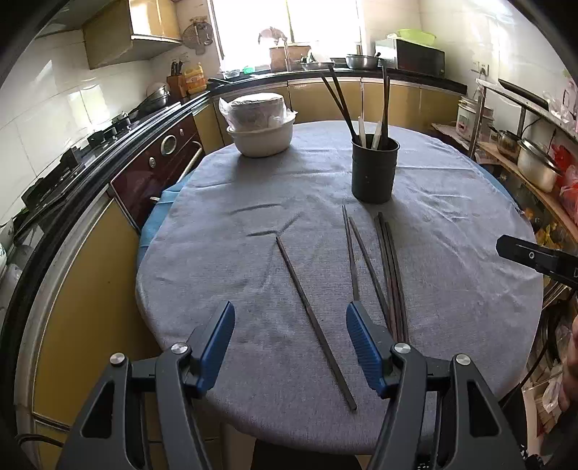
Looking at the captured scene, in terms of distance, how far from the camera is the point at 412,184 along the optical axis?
0.388 metres

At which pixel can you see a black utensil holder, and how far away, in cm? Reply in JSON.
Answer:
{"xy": [375, 169], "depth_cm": 31.0}

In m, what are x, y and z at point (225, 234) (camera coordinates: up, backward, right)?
(0.023, -0.353, -0.103)

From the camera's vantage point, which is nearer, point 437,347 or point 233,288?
point 437,347

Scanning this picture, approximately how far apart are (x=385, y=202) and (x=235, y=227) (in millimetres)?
263

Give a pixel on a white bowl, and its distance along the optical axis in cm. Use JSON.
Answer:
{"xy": [262, 139], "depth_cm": 48.4}

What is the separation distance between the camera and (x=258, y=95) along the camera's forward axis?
1.523ft

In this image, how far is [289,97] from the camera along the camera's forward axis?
1014 millimetres

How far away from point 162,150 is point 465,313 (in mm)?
747

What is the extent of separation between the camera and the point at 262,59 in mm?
1240

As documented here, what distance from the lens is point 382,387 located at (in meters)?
0.063

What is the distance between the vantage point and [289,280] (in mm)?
279

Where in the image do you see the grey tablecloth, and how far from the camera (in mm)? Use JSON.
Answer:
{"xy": [253, 187], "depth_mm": 437}

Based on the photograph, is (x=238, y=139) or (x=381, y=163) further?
(x=238, y=139)

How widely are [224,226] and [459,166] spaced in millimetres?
596

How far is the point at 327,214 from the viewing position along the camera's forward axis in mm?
353

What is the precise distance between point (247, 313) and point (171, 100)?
1668 millimetres

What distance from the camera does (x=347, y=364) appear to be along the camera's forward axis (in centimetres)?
19.9

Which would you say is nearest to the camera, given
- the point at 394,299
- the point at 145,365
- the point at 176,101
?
the point at 145,365

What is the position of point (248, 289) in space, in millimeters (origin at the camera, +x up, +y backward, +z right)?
(-52, -277, -51)
